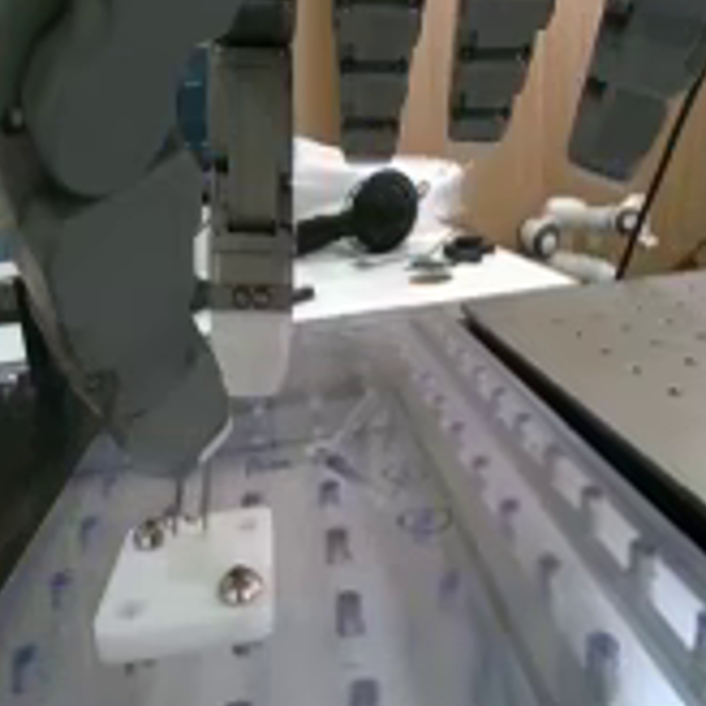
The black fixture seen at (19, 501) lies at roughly 7.1 inches from the camera.
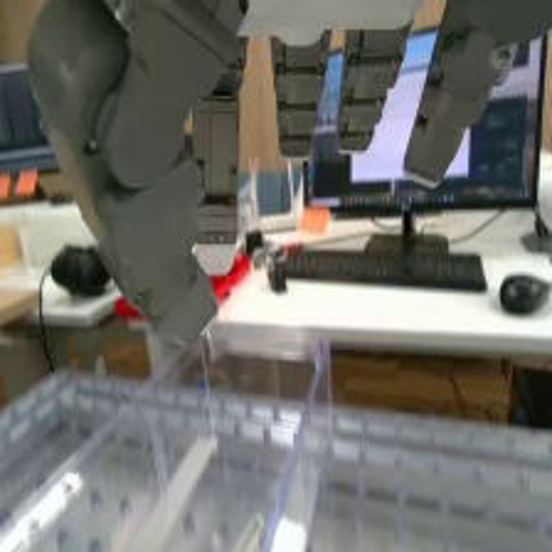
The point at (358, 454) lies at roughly 9.4 inches from the camera.
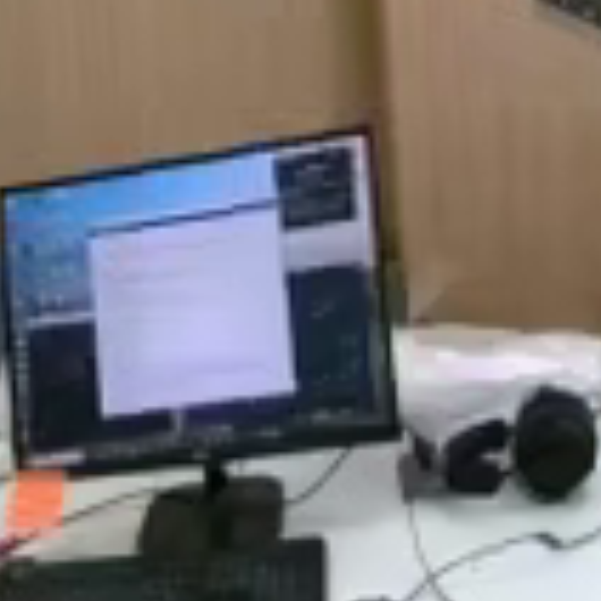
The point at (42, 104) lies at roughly 106.5 inches from the camera.
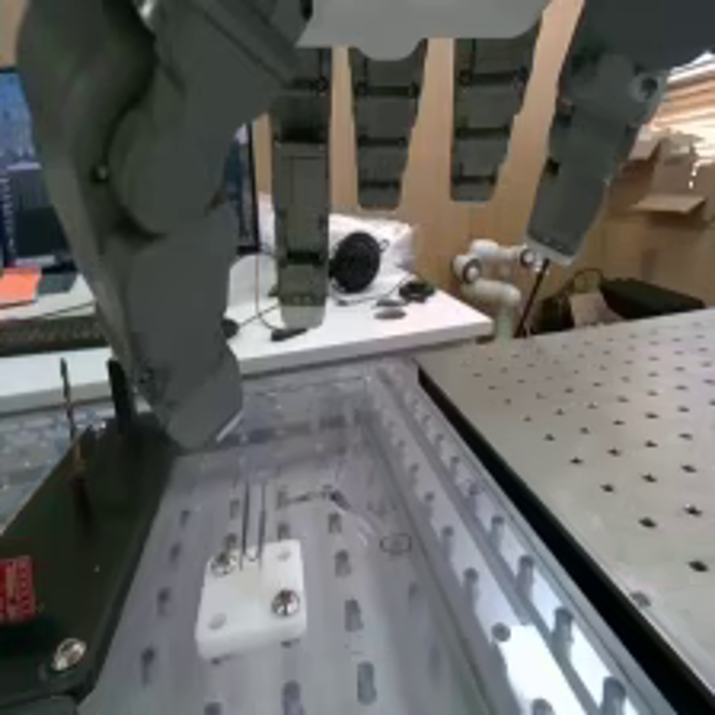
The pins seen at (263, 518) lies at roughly 8.8 inches from the camera.
